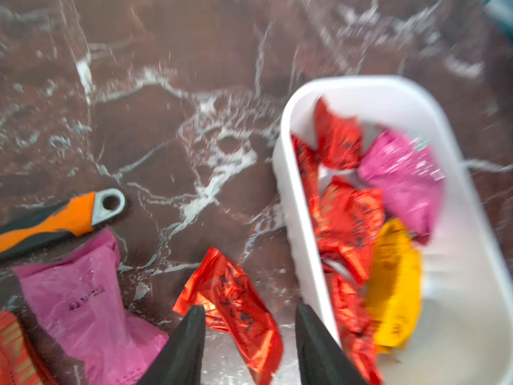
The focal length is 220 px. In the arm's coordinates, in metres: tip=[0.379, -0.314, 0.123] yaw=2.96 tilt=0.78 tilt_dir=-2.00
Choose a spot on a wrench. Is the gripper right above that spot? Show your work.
Wrench: pixel (25, 230)
Spot straight below the gripper: (224, 288)
Error right in the image ~ -0.151 m
Error up in the image ~ 0.041 m
Image right, in the arm's axes = (cos(yaw), sin(yaw)) = (cos(2.96), sin(2.96)) = (-0.984, 0.181)
Image up, in the arm's axes = (-sin(yaw), cos(yaw)) = (-0.181, -0.984)
Move = error right * image right + error up * image up = -0.151 * (-0.984, 0.181) + 0.041 * (-0.181, -0.984) = (0.141, -0.068) m
Target = tip + move = (0.379, -0.314) + (0.141, -0.068) = (0.520, -0.382) m
Distance to move = sqrt(0.141**2 + (-0.068)**2) = 0.157 m
Lined up (within 0.02 m)? 0.157 >= 0.02, so no
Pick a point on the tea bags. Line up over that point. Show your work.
Tea bags: pixel (348, 220)
Spot straight below the gripper: (224, 288)
Error right in the image ~ 0.109 m
Error up in the image ~ 0.053 m
Image right, in the arm's axes = (cos(yaw), sin(yaw)) = (cos(2.96), sin(2.96)) = (-0.984, 0.181)
Image up, in the arm's axes = (-sin(yaw), cos(yaw)) = (-0.181, -0.984)
Move = error right * image right + error up * image up = 0.109 * (-0.984, 0.181) + 0.053 * (-0.181, -0.984) = (-0.117, -0.032) m
Target = tip + move = (0.379, -0.314) + (-0.117, -0.032) = (0.262, -0.346) m
Distance to move = sqrt((-0.117)**2 + (-0.032)**2) = 0.121 m
Already lined up (within 0.02 m)? 0.121 >= 0.02, so no
